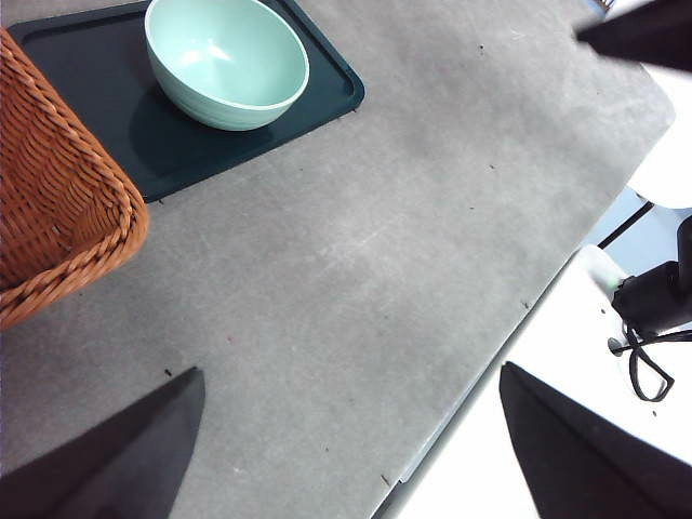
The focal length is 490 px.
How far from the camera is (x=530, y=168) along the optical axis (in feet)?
1.861

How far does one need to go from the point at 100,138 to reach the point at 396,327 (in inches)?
10.16

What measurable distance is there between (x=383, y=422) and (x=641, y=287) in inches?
12.18

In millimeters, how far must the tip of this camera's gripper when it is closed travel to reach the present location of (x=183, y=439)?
42

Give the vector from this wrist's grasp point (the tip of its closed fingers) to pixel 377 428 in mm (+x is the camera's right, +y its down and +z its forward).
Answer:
(16, 90, 225)

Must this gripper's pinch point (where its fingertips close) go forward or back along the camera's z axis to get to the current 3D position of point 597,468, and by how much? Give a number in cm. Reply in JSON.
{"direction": "back", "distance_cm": 4.3}

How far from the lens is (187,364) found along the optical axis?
311mm

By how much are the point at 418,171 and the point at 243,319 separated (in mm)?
238

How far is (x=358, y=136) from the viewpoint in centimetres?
46.8

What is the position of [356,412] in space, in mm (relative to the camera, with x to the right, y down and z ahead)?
(1, 107, 346)

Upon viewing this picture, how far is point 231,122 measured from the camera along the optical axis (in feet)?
1.210

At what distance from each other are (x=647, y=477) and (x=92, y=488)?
85 millimetres

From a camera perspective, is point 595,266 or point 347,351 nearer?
point 347,351

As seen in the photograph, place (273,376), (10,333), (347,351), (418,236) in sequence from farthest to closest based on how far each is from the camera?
(418,236), (347,351), (273,376), (10,333)

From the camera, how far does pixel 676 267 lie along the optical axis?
461mm

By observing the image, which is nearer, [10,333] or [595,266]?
[10,333]

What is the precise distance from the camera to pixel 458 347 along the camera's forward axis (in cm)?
41.1

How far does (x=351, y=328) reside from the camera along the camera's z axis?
1.227 feet

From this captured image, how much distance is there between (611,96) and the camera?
2.427 ft

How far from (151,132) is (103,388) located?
0.624ft

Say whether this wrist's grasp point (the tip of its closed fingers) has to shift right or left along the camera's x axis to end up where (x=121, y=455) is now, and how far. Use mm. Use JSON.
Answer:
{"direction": "left", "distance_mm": 42}

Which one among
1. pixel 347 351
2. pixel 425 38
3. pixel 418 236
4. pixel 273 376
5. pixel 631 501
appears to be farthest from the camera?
pixel 425 38

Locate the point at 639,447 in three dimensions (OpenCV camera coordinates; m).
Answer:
(0.047, 0.031, 0.082)

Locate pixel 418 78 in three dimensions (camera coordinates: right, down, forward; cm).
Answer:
(7.2, -20.3, 55.0)

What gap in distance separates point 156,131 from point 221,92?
2.82 inches

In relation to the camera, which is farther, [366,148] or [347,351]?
[366,148]

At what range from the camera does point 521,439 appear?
10.8cm
